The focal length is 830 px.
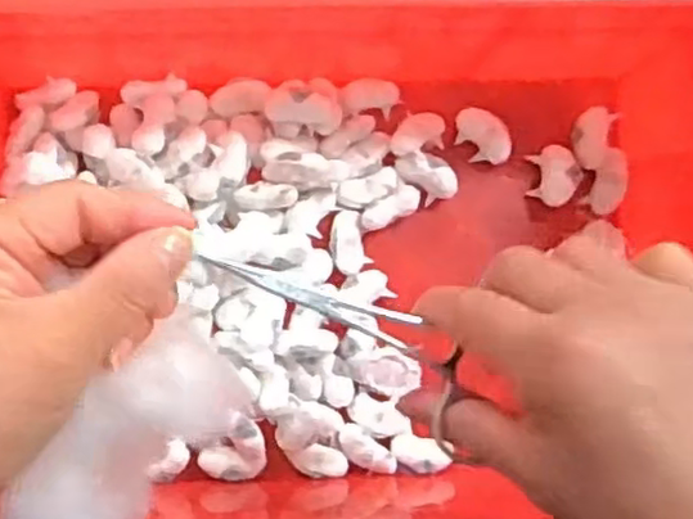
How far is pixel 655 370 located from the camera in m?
0.261

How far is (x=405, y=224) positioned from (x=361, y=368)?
0.081m

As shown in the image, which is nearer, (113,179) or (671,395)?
(671,395)

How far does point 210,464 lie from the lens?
42.2cm

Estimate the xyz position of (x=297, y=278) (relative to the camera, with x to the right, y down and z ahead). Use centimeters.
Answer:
(-2.6, 1.0, 43.0)

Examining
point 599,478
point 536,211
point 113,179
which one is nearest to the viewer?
point 599,478

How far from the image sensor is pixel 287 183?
16.70 inches

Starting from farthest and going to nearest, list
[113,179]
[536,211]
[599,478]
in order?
[536,211] → [113,179] → [599,478]

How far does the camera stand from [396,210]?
0.441 m

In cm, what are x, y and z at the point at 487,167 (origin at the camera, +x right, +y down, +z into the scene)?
(7.4, -4.9, 46.3)

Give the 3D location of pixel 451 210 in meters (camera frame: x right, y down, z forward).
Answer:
(0.055, -0.026, 0.458)

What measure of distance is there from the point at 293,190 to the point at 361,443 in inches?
5.34

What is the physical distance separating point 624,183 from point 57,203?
31.7cm

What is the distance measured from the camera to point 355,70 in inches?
18.37

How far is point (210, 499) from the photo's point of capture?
1.391 ft

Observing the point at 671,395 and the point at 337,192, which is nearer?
the point at 671,395

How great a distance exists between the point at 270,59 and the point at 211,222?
95mm

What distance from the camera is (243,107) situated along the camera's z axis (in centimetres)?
44.0

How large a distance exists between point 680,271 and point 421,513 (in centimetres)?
21.1

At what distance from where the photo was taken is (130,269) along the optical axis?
0.264 meters

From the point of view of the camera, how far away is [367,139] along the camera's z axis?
44.5cm

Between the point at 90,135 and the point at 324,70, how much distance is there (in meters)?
0.130

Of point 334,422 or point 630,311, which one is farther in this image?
point 334,422
